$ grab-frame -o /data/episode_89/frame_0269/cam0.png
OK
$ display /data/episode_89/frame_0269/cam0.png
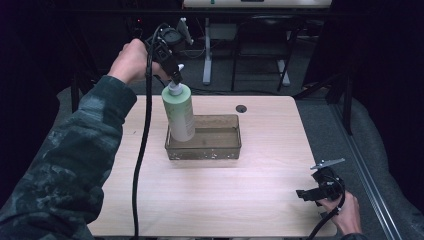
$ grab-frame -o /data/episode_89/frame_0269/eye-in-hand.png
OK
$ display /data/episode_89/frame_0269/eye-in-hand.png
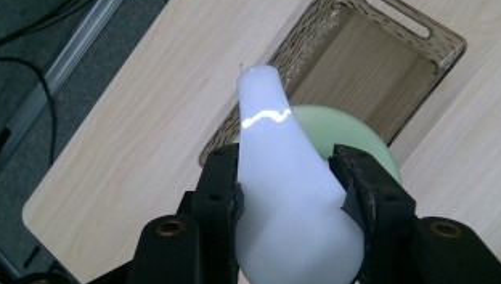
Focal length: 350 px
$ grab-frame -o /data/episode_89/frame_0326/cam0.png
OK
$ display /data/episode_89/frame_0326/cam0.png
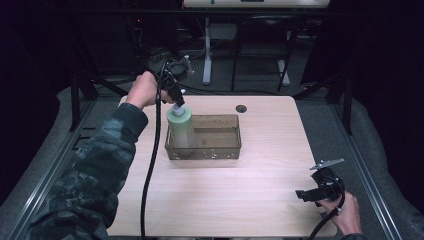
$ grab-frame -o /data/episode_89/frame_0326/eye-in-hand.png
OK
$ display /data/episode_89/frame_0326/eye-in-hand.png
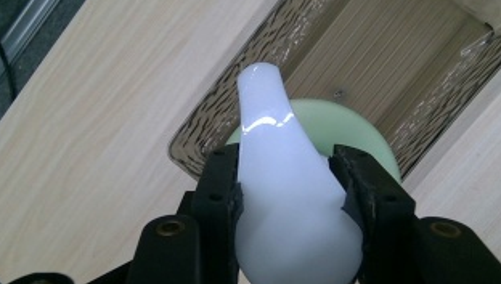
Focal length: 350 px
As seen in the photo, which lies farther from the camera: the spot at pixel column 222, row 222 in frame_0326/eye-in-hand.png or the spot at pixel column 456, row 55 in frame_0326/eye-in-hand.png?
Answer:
The spot at pixel column 456, row 55 in frame_0326/eye-in-hand.png
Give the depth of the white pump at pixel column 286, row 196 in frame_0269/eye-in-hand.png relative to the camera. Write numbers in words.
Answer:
Nine centimetres
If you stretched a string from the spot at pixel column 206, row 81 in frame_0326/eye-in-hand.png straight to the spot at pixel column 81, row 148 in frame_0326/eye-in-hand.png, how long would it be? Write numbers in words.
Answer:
Fifteen centimetres
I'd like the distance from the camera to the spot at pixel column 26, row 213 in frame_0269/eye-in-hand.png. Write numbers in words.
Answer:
Fifty-two centimetres
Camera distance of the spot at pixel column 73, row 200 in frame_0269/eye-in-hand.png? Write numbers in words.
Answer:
Fifty centimetres
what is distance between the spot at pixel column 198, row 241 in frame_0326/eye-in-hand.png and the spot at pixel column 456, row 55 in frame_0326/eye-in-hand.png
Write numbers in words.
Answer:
Thirty-three centimetres
